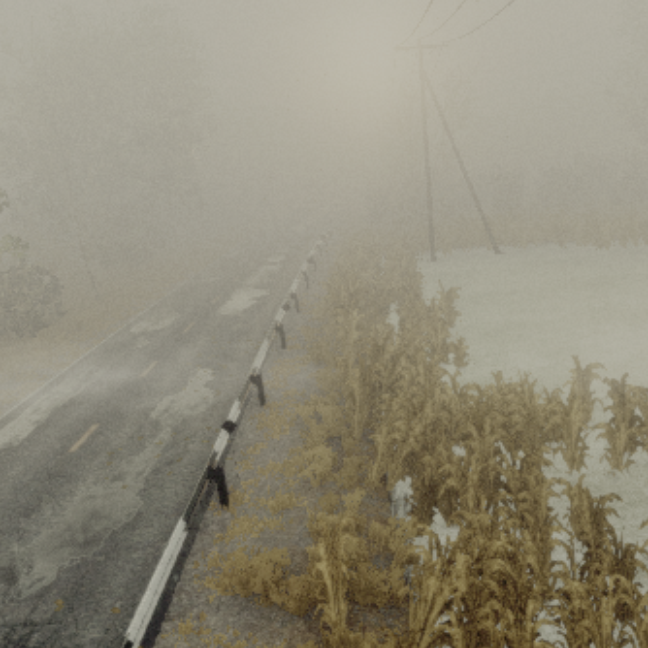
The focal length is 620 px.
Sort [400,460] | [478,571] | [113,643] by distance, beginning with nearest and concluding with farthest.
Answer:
1. [478,571]
2. [113,643]
3. [400,460]

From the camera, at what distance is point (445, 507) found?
448 inches

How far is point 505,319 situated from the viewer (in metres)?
23.8

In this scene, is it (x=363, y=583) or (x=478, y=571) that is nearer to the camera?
(x=478, y=571)

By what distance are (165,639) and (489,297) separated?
20.4 m

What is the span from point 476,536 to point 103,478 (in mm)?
8846

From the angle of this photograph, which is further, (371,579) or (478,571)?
(371,579)

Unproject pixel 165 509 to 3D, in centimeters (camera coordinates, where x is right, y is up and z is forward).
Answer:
(-293, -341, 1298)

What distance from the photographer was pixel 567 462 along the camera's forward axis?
40.0ft

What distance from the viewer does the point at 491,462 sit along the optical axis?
11520mm

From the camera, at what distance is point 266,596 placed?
405 inches

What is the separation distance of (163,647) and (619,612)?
6.12 m

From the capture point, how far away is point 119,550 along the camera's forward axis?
1188cm

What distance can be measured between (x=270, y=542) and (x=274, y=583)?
4.19 ft

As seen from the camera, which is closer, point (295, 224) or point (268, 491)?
point (268, 491)

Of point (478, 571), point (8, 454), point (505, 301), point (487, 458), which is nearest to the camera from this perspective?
point (478, 571)

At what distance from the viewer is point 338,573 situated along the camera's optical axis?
8870 millimetres
